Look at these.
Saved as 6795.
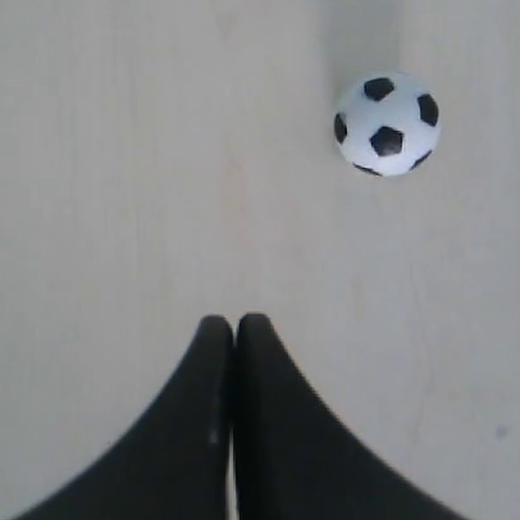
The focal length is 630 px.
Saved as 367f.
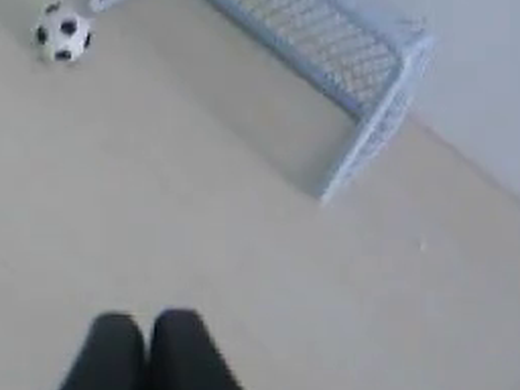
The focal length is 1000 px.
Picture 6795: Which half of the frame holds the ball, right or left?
right

